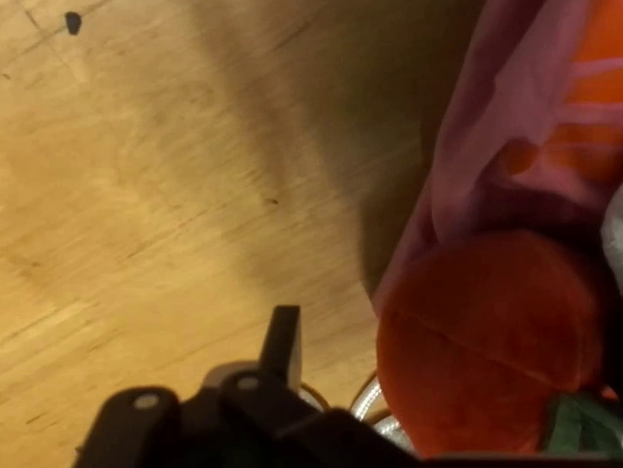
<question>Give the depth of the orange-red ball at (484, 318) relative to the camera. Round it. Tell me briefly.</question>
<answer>About 6 inches from the camera.</answer>
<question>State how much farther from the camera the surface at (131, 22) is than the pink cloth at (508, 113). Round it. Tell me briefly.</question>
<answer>1 inch more distance.</answer>
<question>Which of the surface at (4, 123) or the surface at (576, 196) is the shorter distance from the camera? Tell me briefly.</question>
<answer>The surface at (576, 196) is in front.</answer>
